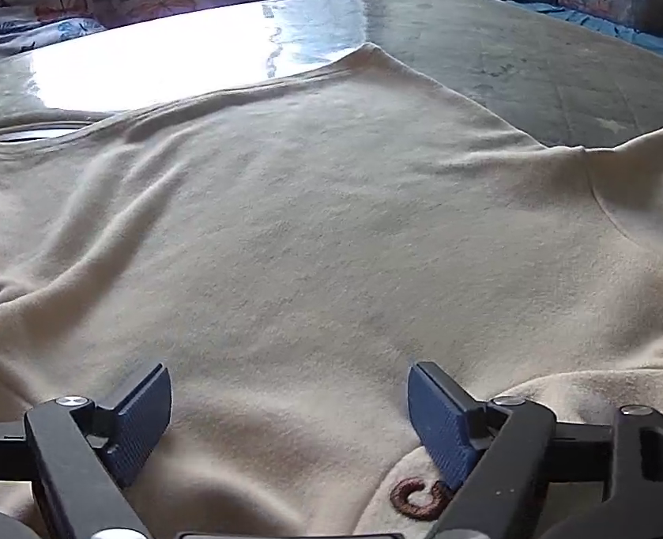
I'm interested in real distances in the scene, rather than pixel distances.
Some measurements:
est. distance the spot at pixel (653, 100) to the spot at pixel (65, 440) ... 0.43m.
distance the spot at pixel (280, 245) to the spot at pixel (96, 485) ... 0.15m.
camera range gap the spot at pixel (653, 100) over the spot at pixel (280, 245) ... 0.15m.
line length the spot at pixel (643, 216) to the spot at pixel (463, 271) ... 0.10m.
